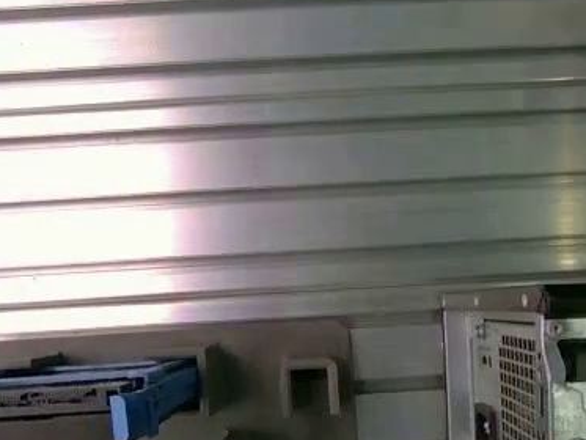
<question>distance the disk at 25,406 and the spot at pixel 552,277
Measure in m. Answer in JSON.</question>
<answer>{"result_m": 0.295}</answer>
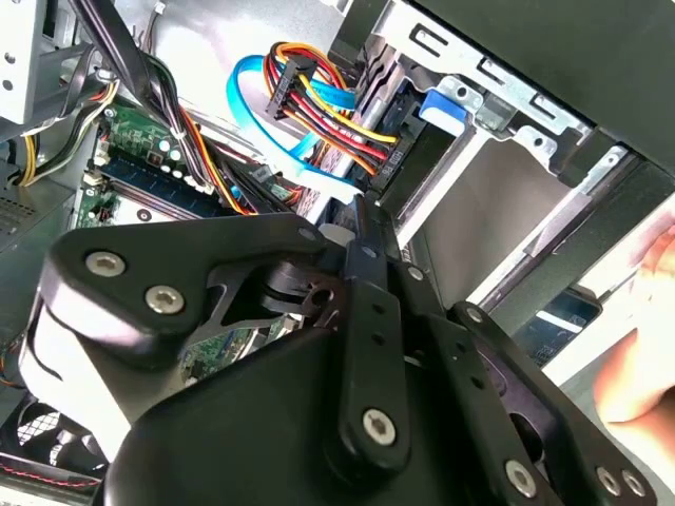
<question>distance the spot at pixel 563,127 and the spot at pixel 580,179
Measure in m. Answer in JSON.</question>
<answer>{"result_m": 0.022}</answer>
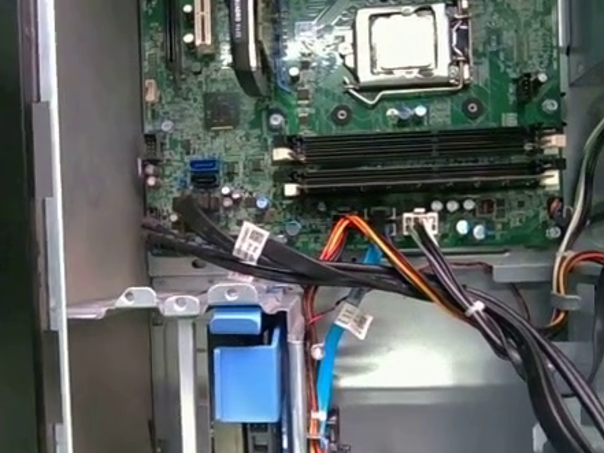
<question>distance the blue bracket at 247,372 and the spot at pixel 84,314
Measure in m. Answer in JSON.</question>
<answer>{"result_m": 0.062}</answer>
